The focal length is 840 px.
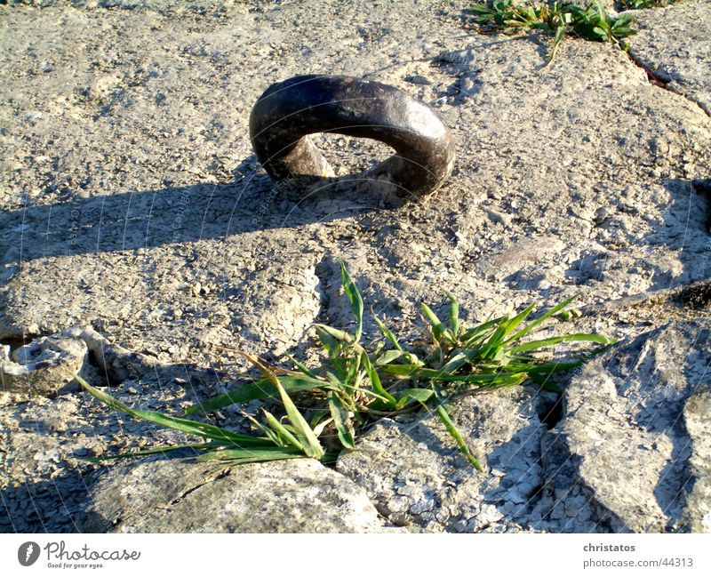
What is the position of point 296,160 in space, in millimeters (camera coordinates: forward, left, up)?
(3115, 219, 475)

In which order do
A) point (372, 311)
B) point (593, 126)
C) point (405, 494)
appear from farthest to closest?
1. point (593, 126)
2. point (372, 311)
3. point (405, 494)

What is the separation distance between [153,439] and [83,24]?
10.2 ft

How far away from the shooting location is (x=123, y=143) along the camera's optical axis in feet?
11.7

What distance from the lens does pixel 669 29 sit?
401 centimetres

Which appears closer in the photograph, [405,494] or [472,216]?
[405,494]

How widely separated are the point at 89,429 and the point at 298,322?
69 cm

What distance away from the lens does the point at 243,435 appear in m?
2.17

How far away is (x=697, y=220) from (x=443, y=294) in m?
0.99

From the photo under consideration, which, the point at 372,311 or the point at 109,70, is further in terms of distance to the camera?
the point at 109,70

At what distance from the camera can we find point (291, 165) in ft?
10.2

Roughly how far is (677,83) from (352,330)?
6.76 ft

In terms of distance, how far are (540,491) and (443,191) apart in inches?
54.7

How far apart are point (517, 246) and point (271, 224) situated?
88cm

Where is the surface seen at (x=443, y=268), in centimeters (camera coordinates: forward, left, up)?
(273, -29, 7)

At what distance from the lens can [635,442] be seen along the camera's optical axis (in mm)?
1993

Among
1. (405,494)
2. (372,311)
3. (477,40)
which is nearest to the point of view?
(405,494)

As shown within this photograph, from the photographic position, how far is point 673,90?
3.60 meters

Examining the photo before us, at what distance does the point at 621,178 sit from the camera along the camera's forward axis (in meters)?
3.08

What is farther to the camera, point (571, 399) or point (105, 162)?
point (105, 162)

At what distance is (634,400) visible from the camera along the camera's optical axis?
2.11 metres

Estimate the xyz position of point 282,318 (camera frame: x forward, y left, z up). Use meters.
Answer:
(2.59, 0.23, -0.09)

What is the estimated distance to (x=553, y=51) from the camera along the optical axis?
381 centimetres
